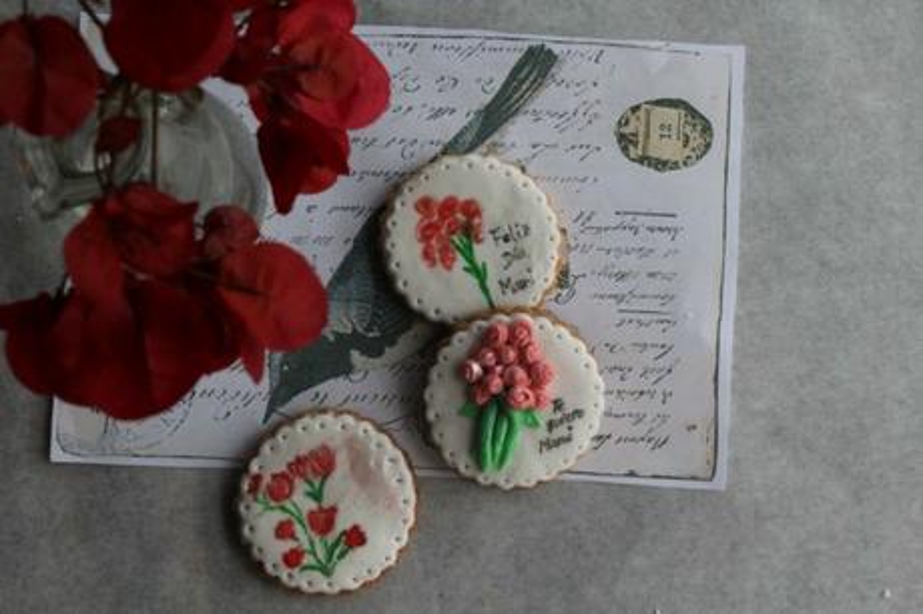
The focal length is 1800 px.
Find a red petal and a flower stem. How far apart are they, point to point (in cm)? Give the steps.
Red petal: pixel (177, 340), depth ~ 52.7 cm
Flower stem: pixel (153, 135), depth ~ 54.4 cm
Difference across the image ~ 6.2 cm
Depth difference = 54.4 - 52.7 = 1.7 cm
Distance = sqrt(difference across the image**2 + depth difference**2) = sqrt(6.2**2 + 1.7**2) = 6.4 cm
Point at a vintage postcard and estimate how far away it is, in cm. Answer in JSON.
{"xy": [610, 285], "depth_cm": 71.7}
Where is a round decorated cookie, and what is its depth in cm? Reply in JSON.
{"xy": [328, 502], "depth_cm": 69.9}
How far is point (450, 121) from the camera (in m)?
0.720
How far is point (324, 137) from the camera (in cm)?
56.8
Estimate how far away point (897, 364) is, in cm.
72.4
